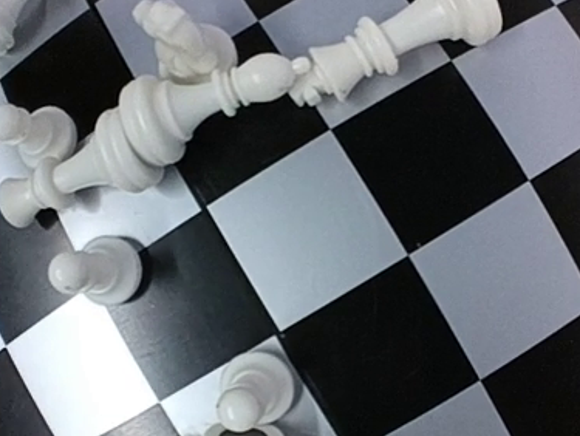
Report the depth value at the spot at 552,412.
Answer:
10.2 cm
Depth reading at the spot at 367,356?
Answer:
10.9 cm
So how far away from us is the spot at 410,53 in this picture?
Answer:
11.2 cm
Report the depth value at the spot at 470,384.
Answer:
10.5 cm
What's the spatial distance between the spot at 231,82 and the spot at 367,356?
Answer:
6.3 cm
